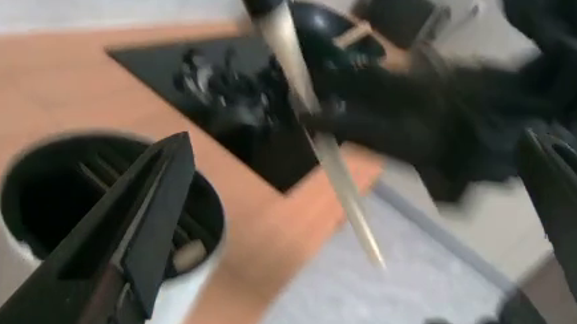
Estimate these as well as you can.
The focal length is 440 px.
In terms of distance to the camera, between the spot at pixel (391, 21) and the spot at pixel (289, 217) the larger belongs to the spot at pixel (391, 21).
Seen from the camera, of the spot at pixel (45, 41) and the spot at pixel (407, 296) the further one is the spot at pixel (407, 296).
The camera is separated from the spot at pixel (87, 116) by 65 centimeters.
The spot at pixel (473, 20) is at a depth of 186 centimeters.
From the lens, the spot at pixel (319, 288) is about 170 centimeters away.
